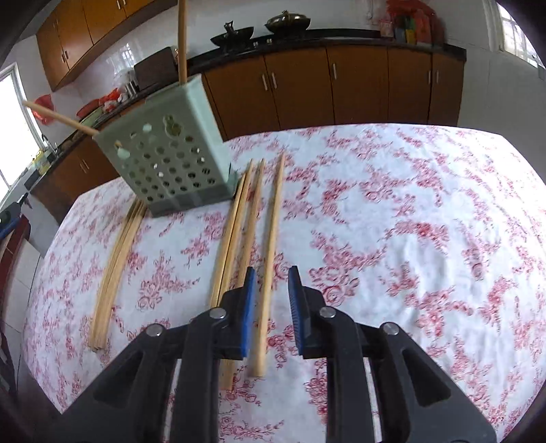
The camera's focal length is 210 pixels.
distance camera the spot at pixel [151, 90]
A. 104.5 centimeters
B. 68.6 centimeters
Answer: A
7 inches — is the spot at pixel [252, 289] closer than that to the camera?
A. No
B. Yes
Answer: B
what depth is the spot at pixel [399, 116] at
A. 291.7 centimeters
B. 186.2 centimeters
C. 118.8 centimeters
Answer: C
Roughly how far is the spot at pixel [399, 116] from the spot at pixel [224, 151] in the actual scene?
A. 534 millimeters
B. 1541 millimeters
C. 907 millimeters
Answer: B
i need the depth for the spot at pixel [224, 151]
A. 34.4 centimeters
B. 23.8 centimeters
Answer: B
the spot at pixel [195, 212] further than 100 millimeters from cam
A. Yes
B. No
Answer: A
